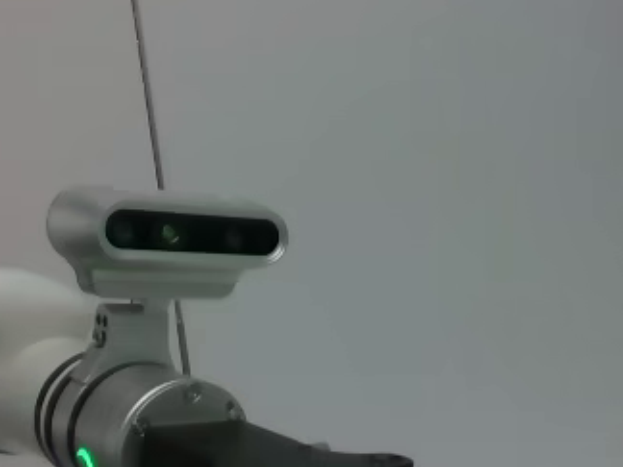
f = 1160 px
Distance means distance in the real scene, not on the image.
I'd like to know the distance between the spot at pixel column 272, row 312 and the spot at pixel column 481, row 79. 24.0 centimeters
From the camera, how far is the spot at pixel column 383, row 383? 87.1 centimeters
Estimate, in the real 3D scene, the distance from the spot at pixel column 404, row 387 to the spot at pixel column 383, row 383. 1.7 centimeters
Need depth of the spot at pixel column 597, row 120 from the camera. 91.4 centimeters
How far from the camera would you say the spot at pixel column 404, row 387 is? 87.5 centimeters
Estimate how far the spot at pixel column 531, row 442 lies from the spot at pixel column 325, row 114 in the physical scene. 30.4 centimeters
